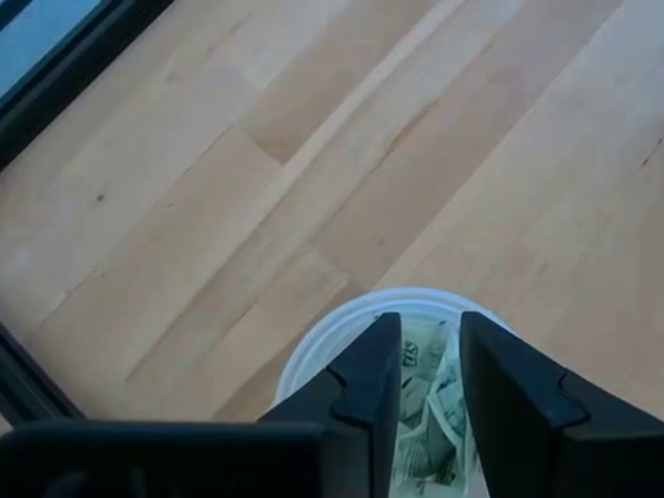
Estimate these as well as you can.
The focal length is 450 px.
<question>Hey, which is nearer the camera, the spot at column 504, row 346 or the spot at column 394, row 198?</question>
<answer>the spot at column 504, row 346</answer>
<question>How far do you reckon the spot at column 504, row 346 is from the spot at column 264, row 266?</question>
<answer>208 mm</answer>
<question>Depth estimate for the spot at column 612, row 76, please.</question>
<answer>266 mm</answer>
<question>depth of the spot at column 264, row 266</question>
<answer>276 mm</answer>
